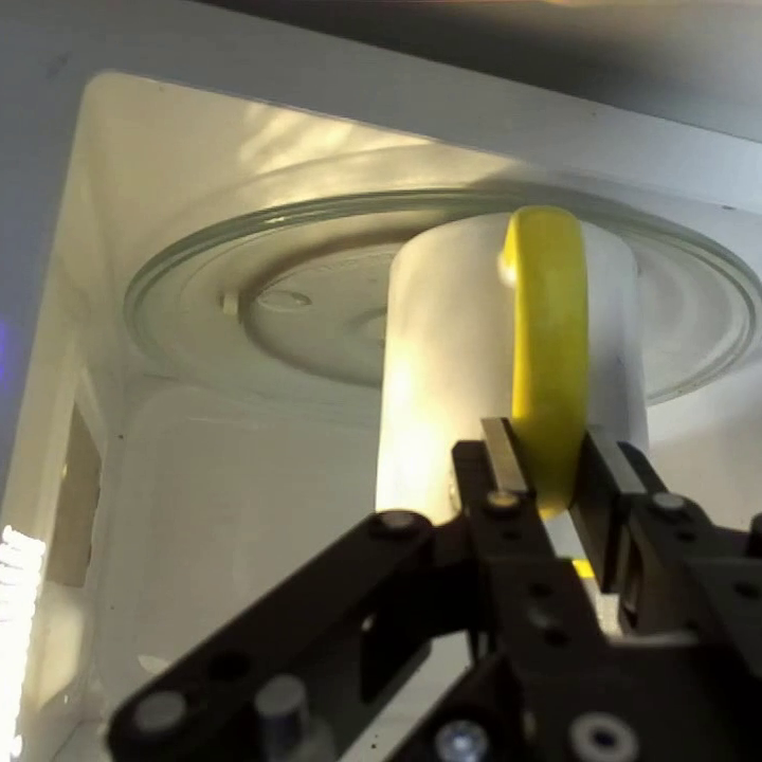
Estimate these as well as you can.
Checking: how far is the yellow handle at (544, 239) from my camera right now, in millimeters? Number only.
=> 166
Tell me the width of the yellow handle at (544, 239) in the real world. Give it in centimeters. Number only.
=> 1.6
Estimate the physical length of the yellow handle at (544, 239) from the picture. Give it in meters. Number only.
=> 0.071
